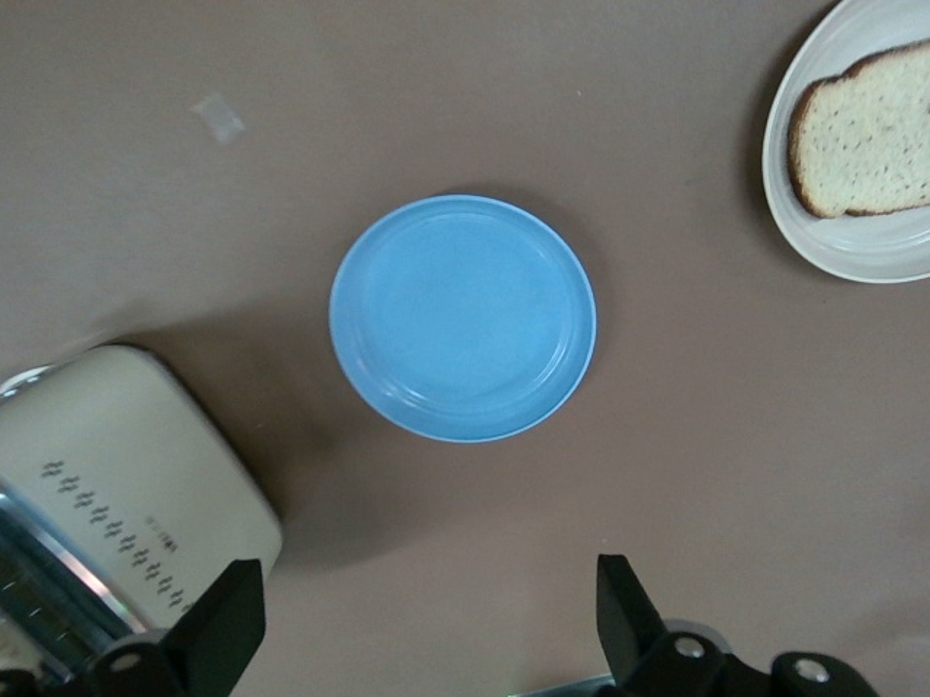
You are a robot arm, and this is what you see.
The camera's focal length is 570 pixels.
If the gripper moves right in the camera's view, relative to the toaster is it heading toward it or away from it?
away from it
After a horizontal flip of this frame, like a selfie preview, where would the toaster appear: left or right?
right
